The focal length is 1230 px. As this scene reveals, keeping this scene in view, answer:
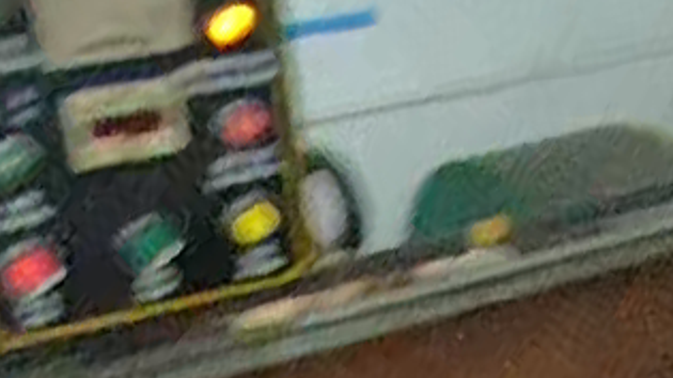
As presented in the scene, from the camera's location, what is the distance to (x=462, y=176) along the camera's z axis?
142.4 cm

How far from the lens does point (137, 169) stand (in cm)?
68.0

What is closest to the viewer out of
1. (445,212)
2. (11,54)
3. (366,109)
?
(11,54)

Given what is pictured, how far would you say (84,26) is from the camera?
65.1 cm

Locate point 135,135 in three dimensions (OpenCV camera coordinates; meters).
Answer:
(-0.108, -0.029, 0.675)

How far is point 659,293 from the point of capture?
42.95 inches

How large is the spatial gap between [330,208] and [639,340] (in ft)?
1.048

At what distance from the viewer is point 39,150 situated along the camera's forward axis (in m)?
0.659

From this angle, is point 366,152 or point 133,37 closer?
point 133,37

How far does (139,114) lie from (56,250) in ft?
0.277

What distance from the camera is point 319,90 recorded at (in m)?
2.715

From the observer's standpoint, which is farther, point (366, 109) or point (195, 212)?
point (366, 109)

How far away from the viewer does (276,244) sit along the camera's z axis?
2.341 feet

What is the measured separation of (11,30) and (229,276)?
0.594 feet

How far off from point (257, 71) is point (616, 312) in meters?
0.552

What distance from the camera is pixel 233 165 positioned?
69.7 centimetres

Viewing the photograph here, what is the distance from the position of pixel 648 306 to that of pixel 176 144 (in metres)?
0.573

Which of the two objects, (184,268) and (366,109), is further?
(366,109)

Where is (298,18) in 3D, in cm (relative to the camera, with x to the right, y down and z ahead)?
(-8.7, -38.5, 277.7)

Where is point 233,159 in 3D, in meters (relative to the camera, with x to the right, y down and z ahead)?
(-0.057, -0.017, 0.697)

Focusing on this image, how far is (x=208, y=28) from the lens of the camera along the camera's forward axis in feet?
2.211

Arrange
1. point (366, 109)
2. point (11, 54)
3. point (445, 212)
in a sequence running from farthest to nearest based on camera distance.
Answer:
point (366, 109) > point (445, 212) > point (11, 54)

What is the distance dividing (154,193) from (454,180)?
2.605 ft
